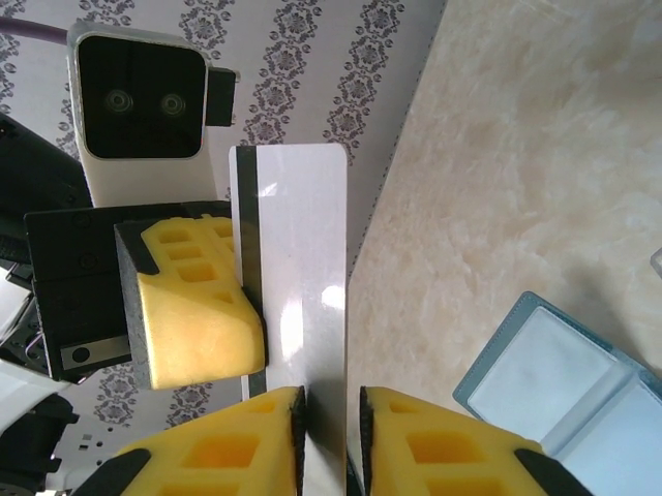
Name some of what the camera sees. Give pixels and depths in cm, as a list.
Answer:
- teal-blue card holder (559,383): 26.7 cm

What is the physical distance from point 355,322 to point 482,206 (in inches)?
11.88

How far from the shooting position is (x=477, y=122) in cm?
45.6

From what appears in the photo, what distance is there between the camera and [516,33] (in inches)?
16.78

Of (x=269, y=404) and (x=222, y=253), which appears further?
(x=222, y=253)

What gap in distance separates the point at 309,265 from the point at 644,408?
0.797 feet

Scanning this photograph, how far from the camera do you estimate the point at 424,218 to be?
515 millimetres

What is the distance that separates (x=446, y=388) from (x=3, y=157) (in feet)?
1.24

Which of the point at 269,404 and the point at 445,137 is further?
the point at 445,137

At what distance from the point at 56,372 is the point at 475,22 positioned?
576 mm

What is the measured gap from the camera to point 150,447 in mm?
64

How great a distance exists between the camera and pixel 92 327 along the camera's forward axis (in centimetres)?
15.7

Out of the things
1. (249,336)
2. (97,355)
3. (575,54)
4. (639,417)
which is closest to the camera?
(249,336)

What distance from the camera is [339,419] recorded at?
8.3cm

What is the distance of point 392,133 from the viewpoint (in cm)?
74.9

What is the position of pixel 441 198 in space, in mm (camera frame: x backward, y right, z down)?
(-488, 132, -64)

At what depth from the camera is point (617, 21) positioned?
1.011 ft

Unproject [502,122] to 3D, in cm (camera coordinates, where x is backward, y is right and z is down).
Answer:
(-41.1, 17.4, -13.2)
